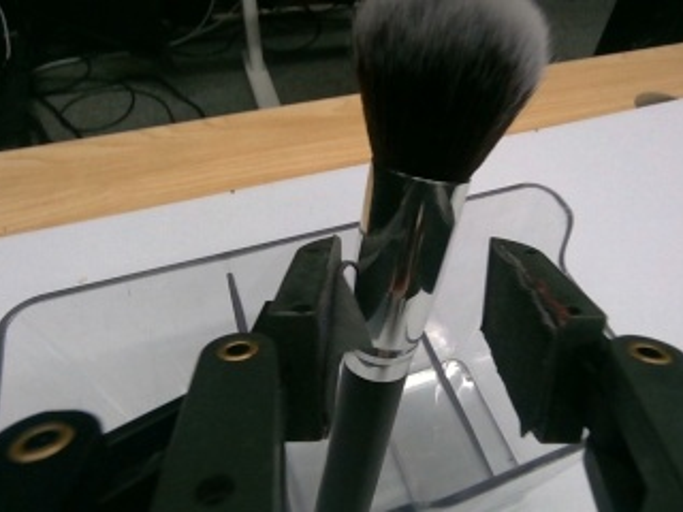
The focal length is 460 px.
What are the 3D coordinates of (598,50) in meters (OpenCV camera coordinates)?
(0.771, -0.618, 1.332)

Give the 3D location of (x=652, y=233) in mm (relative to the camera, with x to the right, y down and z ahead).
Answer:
(174, -13, 248)

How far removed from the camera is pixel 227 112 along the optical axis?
4.790 ft

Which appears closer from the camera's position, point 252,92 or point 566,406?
point 566,406

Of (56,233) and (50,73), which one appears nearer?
(56,233)

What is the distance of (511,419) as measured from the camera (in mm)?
182

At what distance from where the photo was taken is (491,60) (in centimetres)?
7.2

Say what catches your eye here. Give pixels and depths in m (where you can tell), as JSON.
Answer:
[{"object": "makeup brush", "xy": [419, 214], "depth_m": 0.084}, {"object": "clear plastic organizer", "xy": [77, 342]}]

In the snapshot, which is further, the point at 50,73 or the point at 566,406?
the point at 50,73

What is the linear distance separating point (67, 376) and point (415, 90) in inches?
3.79

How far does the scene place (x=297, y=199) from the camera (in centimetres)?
25.6

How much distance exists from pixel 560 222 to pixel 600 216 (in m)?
0.17

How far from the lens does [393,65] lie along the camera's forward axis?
0.07 m

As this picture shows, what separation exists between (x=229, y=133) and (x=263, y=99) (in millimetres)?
1195

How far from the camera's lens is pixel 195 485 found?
4.7cm

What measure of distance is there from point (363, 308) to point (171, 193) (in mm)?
230

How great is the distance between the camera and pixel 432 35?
0.07 m

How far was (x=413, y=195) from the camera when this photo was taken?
8.5 centimetres
